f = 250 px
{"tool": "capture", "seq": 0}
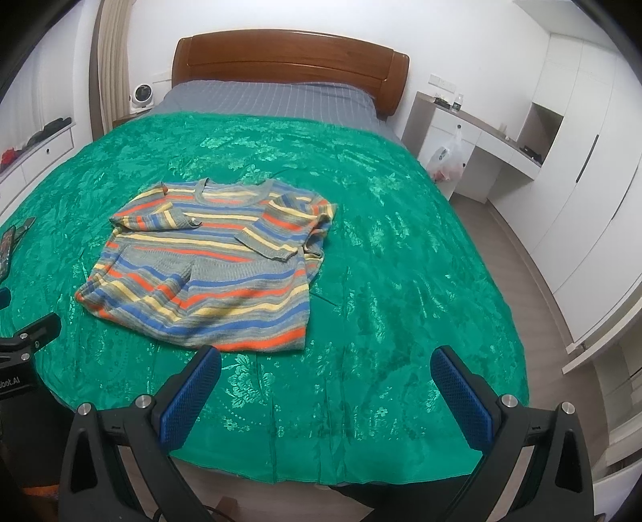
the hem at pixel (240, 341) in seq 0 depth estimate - 26.1 cm
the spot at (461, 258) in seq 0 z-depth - 43.1 cm
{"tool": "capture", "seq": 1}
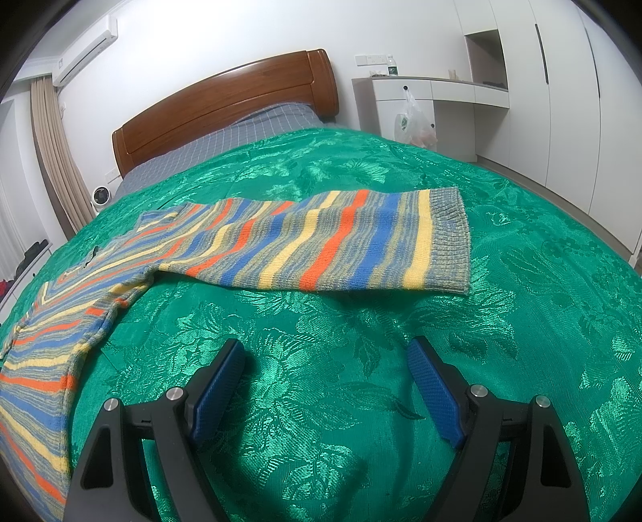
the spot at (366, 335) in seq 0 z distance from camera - 29.7 cm
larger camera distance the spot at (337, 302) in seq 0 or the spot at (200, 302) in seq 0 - the spot at (337, 302) in seq 0
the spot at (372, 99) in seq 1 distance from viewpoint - 115.4 cm
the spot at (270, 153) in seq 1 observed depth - 49.6 cm
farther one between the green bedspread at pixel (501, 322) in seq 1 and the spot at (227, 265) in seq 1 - the spot at (227, 265) in seq 1
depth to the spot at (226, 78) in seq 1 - 118.3 cm
